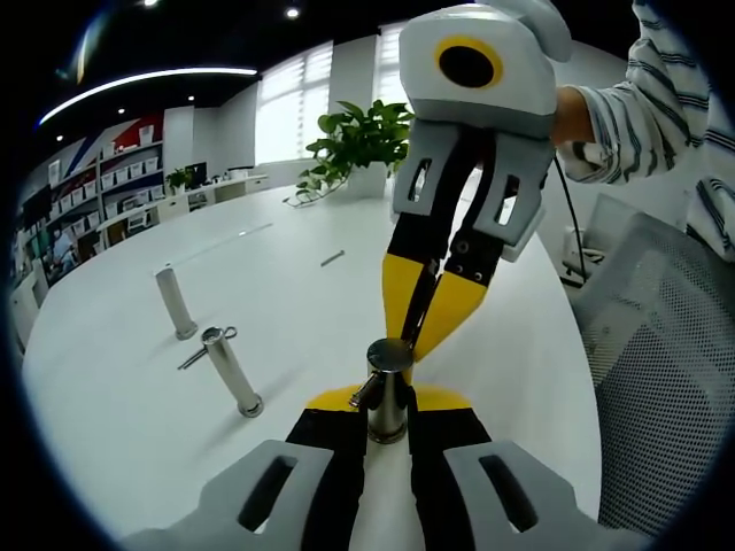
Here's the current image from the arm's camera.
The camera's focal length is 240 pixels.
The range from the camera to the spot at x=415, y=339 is 11.3 cm.
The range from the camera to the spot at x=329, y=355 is 17.6 cm.
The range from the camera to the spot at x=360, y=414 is 8.0 cm.
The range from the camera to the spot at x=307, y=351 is 17.8 cm.
